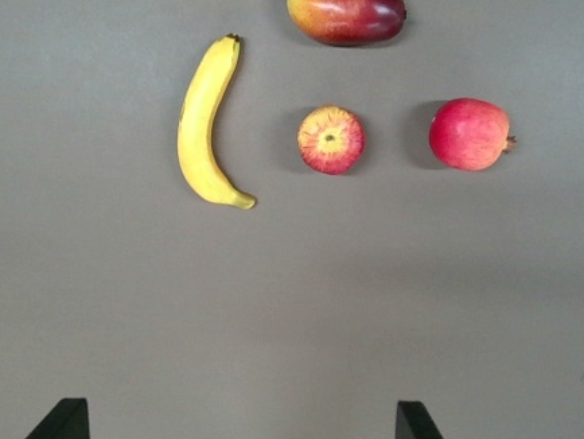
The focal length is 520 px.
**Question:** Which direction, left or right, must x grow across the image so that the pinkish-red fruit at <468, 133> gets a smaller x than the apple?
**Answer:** left

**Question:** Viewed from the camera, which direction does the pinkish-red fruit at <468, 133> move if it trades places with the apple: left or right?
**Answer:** left

